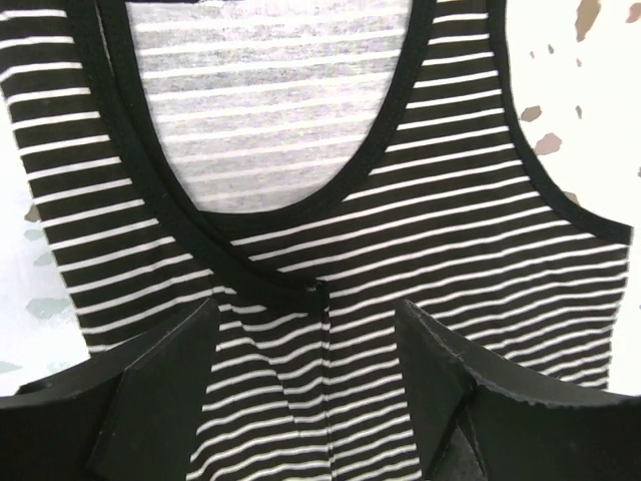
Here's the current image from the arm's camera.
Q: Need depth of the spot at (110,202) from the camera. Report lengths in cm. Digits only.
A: 17.2
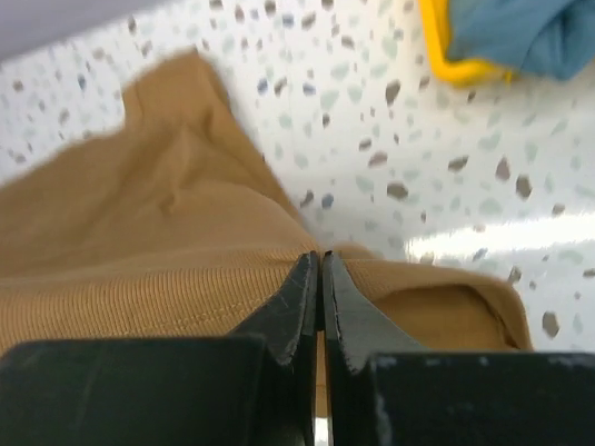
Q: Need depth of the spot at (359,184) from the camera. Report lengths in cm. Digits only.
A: 43.3
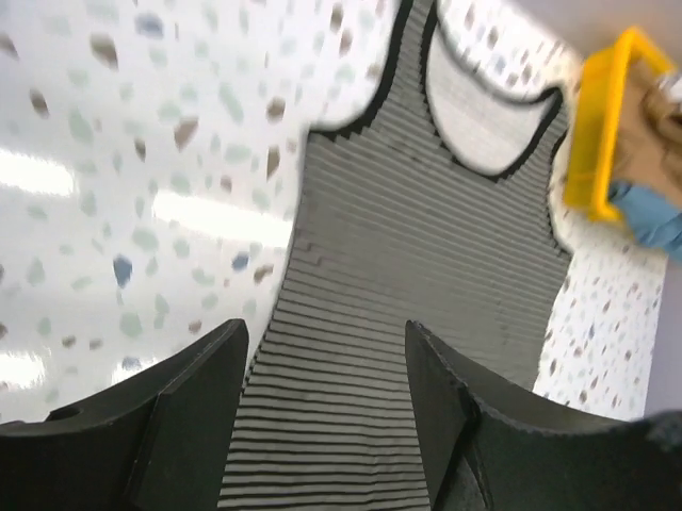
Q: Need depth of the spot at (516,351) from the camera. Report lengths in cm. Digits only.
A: 53.8
